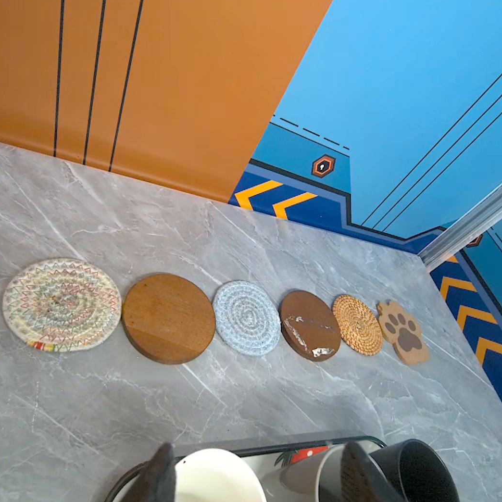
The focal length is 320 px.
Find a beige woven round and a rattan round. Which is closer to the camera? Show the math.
Beige woven round: pixel (61, 304), depth ≈ 33.5 cm
Rattan round: pixel (357, 324), depth ≈ 55.4 cm
Comparison: 33.5 < 55.4
Answer: beige woven round
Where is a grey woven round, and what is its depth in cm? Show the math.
Location: (246, 317)
Edge pixels: (241, 280), (252, 356)
Size in the image = sqrt((252 - 241)^2 + (356 - 280)^2) = 77 px
Physical size ≈ 10.7 cm
Distance from the camera = focal length * physical size / size in the image = 320 * 10.7 / 77 = 44.5 cm
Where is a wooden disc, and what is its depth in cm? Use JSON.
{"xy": [169, 318], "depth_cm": 37.9}
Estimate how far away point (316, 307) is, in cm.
51.7
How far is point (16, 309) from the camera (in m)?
0.311
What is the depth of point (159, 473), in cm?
8.1
